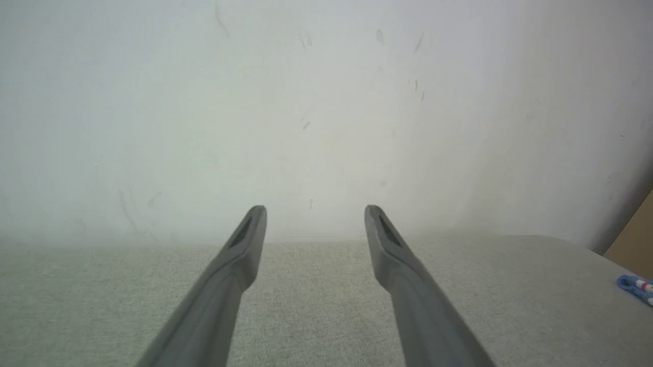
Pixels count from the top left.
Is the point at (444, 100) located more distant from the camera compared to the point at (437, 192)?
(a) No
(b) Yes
a
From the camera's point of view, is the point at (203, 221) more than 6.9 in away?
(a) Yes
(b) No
a
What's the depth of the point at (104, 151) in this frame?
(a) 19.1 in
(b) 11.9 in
b
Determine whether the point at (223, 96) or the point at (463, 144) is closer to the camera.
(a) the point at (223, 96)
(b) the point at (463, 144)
a
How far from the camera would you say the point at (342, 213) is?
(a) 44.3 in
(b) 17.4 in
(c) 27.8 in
b
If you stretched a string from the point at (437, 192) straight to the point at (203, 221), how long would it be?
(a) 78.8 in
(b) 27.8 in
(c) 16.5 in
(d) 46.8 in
c
